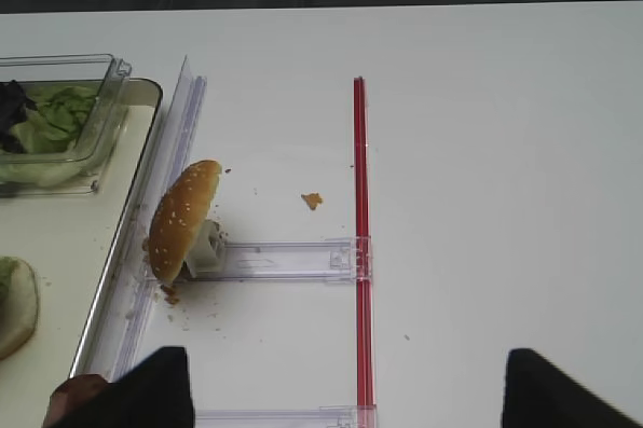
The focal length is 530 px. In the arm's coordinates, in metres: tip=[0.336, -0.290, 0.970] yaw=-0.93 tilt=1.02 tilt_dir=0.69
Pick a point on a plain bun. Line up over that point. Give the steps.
Plain bun: pixel (185, 221)
Where the gripper would land: below the image
Error right in the image: about -0.113 m
Error up in the image: about 0.165 m
Image right, in the arm's axes = (cos(yaw), sin(yaw)) = (cos(-0.93), sin(-0.93)) = (0.598, -0.802)
Image up, in the arm's axes = (-sin(yaw), cos(yaw)) = (0.802, 0.598)
Move = error right * image right + error up * image up = -0.113 * (0.598, -0.802) + 0.165 * (0.802, 0.598) = (0.065, 0.189) m
New position = tip + move = (0.336, -0.290) + (0.065, 0.189) = (0.401, -0.101) m
Length of the move = sqrt(0.065^2 + 0.189^2) = 0.200 m
Lined up before the move (within 0.02 m)? 0.200 >= 0.02, so no
